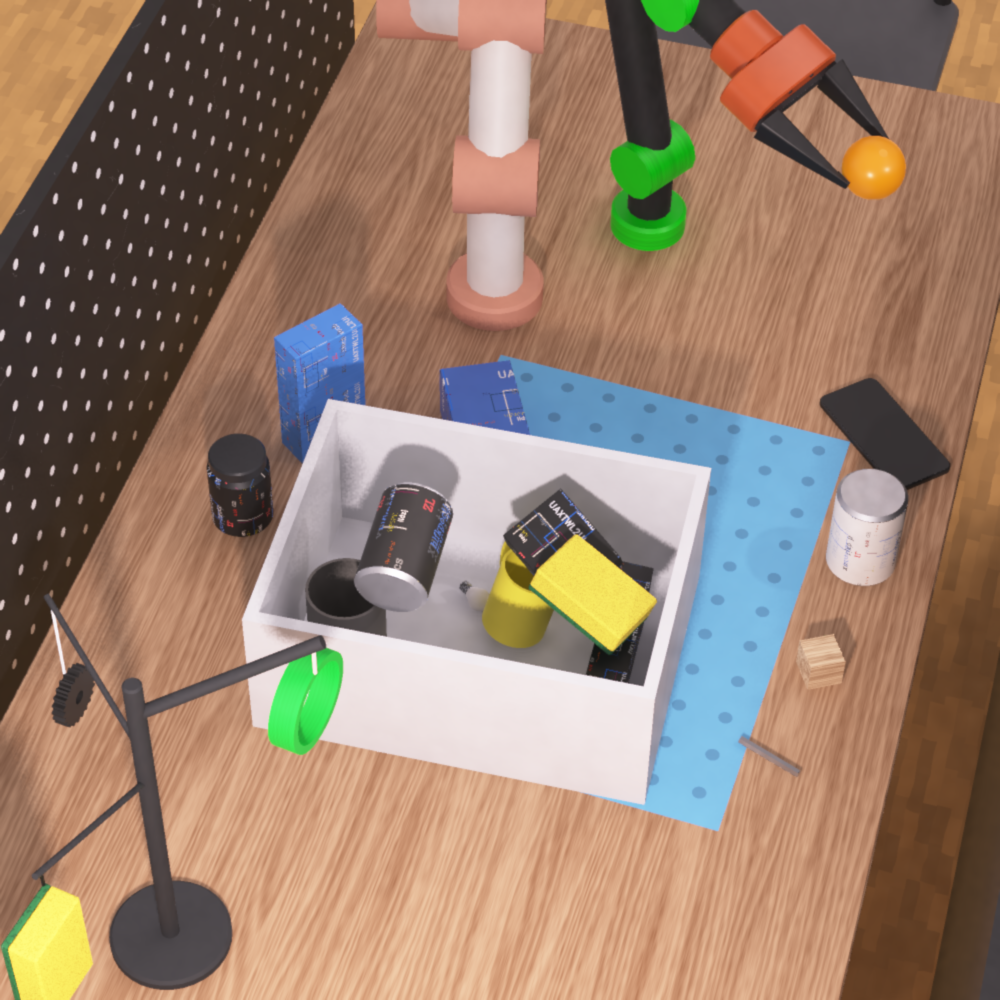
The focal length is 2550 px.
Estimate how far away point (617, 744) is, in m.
2.439
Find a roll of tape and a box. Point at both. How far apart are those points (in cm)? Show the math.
Roll of tape: at (318, 708), depth ≈ 219.0 cm
Box: at (317, 373), depth ≈ 271.1 cm
Gap across the image ≈ 31.6 cm
Depth gap = 271.1 - 219.0 = 52.1 cm
Straight-line distance = √(gap across the image² + depth gap²) = √(31.6² + 52.1²) = 60.9 cm
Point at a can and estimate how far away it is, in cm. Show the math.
Position in the image: (404, 547)
Edges: (384, 608), (424, 486)
Apparent size = √((424 - 384)² + (608 - 486)²) = 128 px
True size ≈ 12.6 cm
Depth = focal length × true size / apparent size = 2550 × 12.6 / 128 = 251.0 cm
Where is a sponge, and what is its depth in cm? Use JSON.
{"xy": [48, 948], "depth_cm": 203.1}
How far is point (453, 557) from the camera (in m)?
2.705
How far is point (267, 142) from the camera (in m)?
3.169
